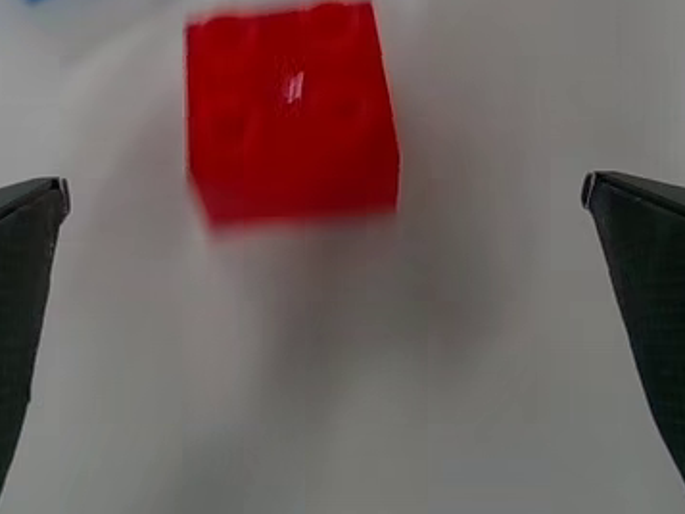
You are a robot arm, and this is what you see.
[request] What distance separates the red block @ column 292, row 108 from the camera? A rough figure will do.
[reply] Roughly 12 cm.
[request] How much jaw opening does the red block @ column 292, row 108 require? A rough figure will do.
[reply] Probably around 3 cm.
